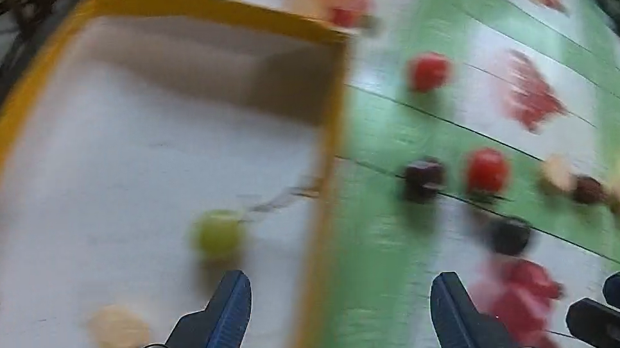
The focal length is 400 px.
Q: If only the right half of the picture were kept, would the red cherry tomato at (429, 72) be cropped out?
A: no
Q: Imagine looking back at the camera from the far side of the scene. Would the pale yellowish fruit chunk be on your left or right compared to the red cherry tomato at (429, 72)?
A: right
Q: If the gripper traveled in a straight line from the camera to each object, which trip would be shorter, the pale yellowish fruit chunk or the red cherry tomato at (429, 72)?
A: the pale yellowish fruit chunk
Q: Is the dark purple round fruit at (423, 177) closer to the left or right edge of the photo?
A: right
Q: Adding atmospheric haze in post, where far objects fade toward gray, which of the pale yellowish fruit chunk or the red cherry tomato at (429, 72) would fade more toward gray?
A: the red cherry tomato
